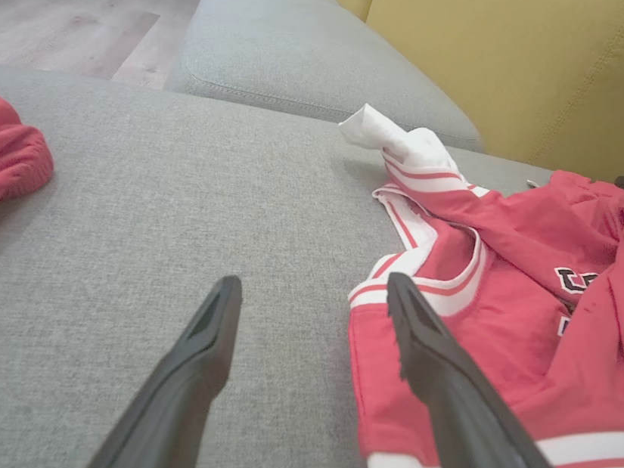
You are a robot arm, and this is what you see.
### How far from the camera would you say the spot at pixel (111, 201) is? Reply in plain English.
The camera is 21.7 cm from the spot at pixel (111, 201).

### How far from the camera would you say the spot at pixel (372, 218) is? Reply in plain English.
The camera is 26.7 cm from the spot at pixel (372, 218).

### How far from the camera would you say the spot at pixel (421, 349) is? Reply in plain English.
The camera is 7.9 cm from the spot at pixel (421, 349).

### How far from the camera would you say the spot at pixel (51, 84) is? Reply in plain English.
The camera is 32.6 cm from the spot at pixel (51, 84).

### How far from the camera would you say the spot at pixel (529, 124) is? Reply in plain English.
The camera is 66.7 cm from the spot at pixel (529, 124).

